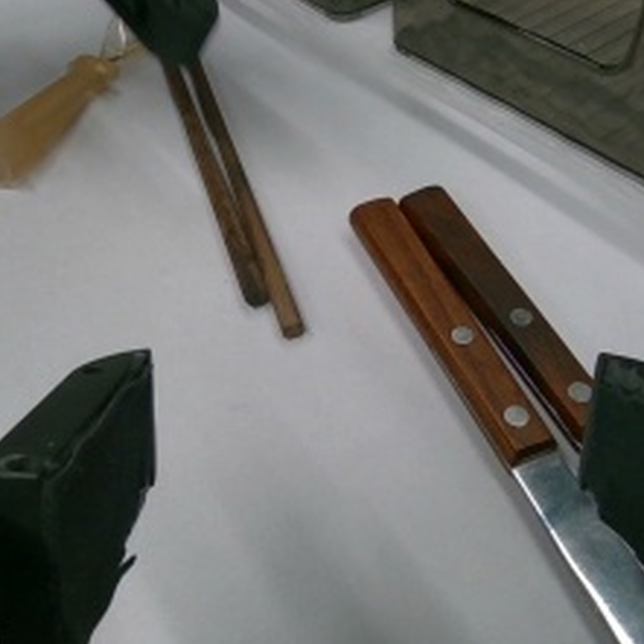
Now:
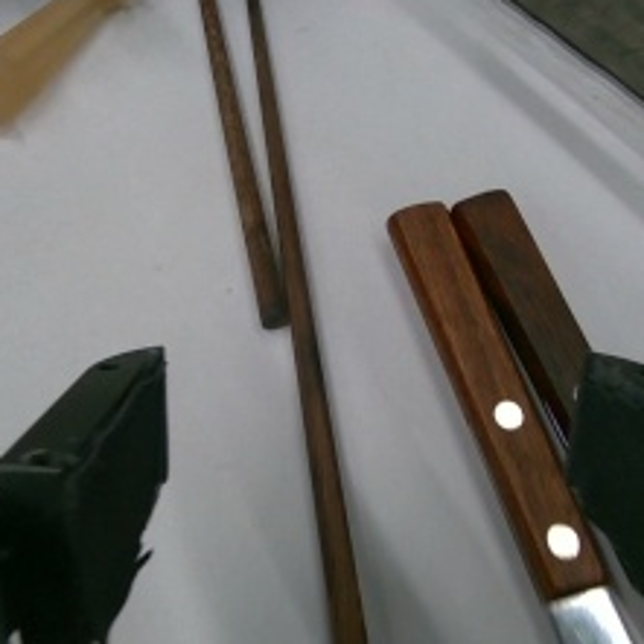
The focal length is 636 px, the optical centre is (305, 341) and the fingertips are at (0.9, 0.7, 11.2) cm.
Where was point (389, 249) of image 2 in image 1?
[352, 238]
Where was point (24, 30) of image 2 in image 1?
[33, 104]
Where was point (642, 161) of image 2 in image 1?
[543, 164]
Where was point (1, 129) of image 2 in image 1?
[15, 182]
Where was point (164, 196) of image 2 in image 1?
[157, 219]
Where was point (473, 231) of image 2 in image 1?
[418, 215]
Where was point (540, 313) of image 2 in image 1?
[478, 265]
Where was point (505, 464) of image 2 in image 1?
[464, 370]
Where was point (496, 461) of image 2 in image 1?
[457, 369]
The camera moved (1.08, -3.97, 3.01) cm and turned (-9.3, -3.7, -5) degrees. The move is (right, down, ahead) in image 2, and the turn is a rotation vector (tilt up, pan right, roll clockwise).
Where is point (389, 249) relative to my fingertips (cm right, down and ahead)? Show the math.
In image 1: (352, 238)
Lens distortion: small
With the camera's turn undone = (352, 238) rotated by (9.3, 3.7, 5) degrees = (410, 134)
Disparity in y = 134 - 249 = -115 px
Pixels from centre = 134 - 341 = -207 px
Depth = (focal length * move down - pixels from centre * move ahead) / disparity = (636 * (-3.97) - (-207) * 3.01) / (-115) = (-2524.92 - (-623.07)) / (-115) = -1901.85 / (-115) = 16.5 cm
Right of the camera = (x - centre x) * depth / focal length = (389 - 305) * 16.5 / 636 = 2.2 cm
Down from the camera = (y - centre y) * depth / focal length = (249 - 341) * 16.5 / 636 = -2.4 cm
Offset = (right, down, depth) - fingertips = (2.2, -2.4, 16.5) - (0.9, 0.7, 11.2) = (1.3, -3.1, 5.3) cm
Between the fingers? no
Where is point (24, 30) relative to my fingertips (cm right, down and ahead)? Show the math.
In image 1: (33, 104)
Lens distortion: small
With the camera's turn undone = (33, 104) rotated by (9.3, 3.7, 5) degrees = (88, -37)
Disparity in y = -37 - 30 = -67 px
Pixels from centre = -37 - 341 = -378 px
Depth = (focal length * move down - pixels from centre * move ahead) / disparity = (636 * (-3.97) - (-378) * 3.01) / (-67) = (-2524.92 - (-1137.78)) / (-67) = -1387.14 / (-67) = 20.7 cm
Right of the camera: about -9.2 cm
Down from the camera: about -10.2 cm
Offset = (right, down, depth) - fingertips = (-9.2, -10.2, 20.7) - (0.9, 0.7, 11.2) = (-10.1, -10.9, 9.5) cm
Between the fingers? no
